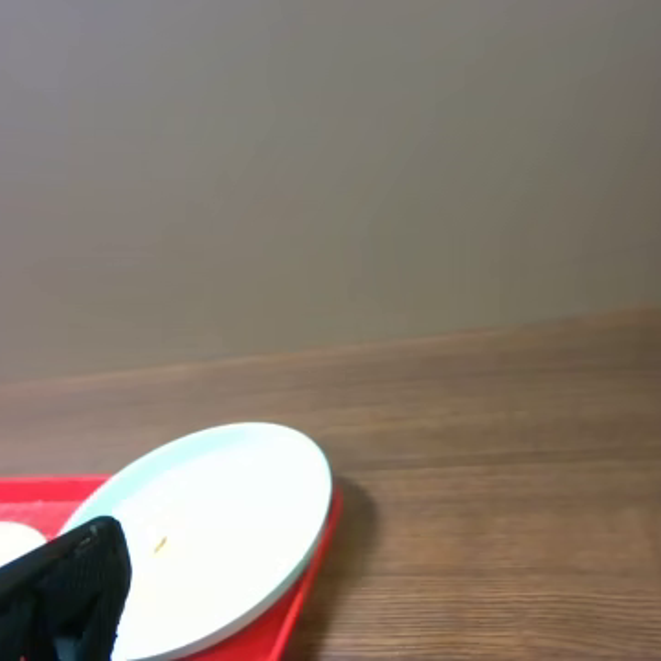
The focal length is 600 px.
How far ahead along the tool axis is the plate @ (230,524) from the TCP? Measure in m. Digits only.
0.230
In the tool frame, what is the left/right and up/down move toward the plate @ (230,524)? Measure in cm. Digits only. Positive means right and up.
(-12.3, -20.9)
